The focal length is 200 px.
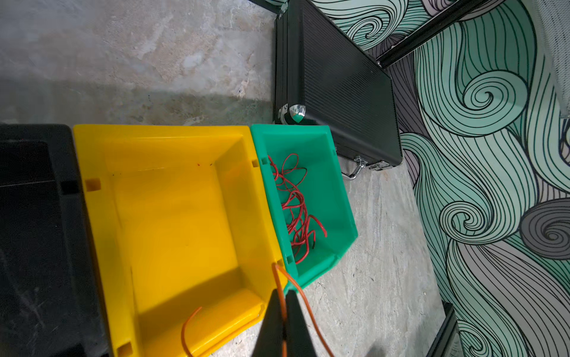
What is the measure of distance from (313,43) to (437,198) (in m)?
0.566

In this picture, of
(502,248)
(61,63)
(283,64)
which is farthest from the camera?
(502,248)

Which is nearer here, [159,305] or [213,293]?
[159,305]

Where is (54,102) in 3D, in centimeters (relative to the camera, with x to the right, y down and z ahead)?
(-19.3, -6.5, 17.0)

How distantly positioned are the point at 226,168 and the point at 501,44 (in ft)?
2.264

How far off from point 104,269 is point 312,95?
0.879ft

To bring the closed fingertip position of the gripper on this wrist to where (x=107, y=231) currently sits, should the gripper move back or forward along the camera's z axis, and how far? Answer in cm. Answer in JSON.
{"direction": "forward", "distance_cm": 2.2}

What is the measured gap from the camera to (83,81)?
184 millimetres

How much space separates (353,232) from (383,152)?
7.71 inches

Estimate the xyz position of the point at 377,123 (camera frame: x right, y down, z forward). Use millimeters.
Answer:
(184, -106, 380)

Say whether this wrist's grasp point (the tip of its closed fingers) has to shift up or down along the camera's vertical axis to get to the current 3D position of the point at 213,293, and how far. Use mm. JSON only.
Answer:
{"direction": "down", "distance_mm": 57}

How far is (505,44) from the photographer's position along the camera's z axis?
18.21 inches

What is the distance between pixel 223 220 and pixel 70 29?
222 millimetres

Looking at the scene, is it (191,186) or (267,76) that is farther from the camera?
(267,76)

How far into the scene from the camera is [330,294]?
316 millimetres

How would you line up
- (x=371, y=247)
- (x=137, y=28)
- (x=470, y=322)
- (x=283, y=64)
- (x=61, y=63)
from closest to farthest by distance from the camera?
(x=61, y=63), (x=137, y=28), (x=283, y=64), (x=371, y=247), (x=470, y=322)

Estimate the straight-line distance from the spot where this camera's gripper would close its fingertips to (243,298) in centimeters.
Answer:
13.4

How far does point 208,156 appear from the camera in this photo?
21.0 centimetres

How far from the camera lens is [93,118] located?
0.183 meters

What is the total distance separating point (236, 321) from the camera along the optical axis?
18.0 centimetres

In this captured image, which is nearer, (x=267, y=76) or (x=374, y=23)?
(x=267, y=76)

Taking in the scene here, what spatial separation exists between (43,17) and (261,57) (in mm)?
235

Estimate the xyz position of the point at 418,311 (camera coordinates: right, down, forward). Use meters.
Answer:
(0.327, 0.283, 0.472)

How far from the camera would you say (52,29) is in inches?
7.03

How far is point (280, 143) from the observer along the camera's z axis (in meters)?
0.239

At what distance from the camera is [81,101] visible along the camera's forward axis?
181 millimetres

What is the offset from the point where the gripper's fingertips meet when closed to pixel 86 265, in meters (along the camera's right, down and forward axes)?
(-0.105, -0.009, 0.014)
